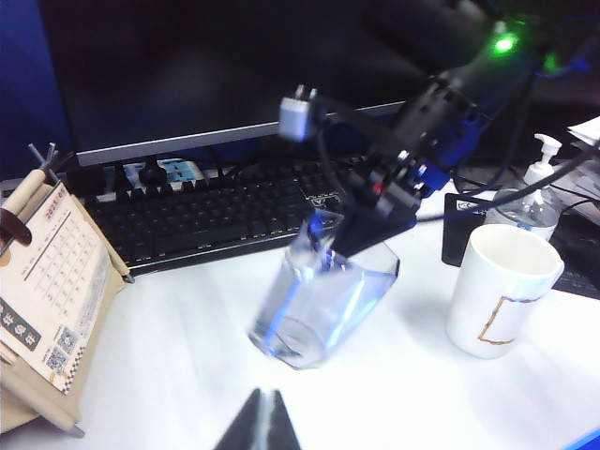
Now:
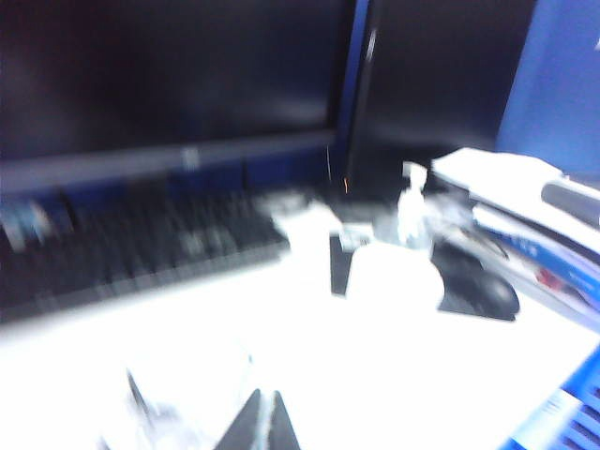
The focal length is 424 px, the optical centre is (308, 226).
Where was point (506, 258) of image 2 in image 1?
out of view
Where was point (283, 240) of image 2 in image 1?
hidden
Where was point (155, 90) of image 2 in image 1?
[293, 65]
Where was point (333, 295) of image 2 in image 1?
[445, 262]
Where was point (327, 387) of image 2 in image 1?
[435, 347]
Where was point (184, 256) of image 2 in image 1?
[310, 216]
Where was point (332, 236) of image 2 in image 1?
[447, 200]
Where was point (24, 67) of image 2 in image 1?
[192, 54]
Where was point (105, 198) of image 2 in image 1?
[244, 157]
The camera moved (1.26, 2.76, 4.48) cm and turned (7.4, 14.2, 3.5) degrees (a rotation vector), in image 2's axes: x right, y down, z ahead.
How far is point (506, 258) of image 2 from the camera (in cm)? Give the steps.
In image 1: out of view, so can't triangulate
Depth: about 68.2 cm
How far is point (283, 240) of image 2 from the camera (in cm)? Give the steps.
In image 1: hidden, so can't triangulate
Depth: about 59.0 cm
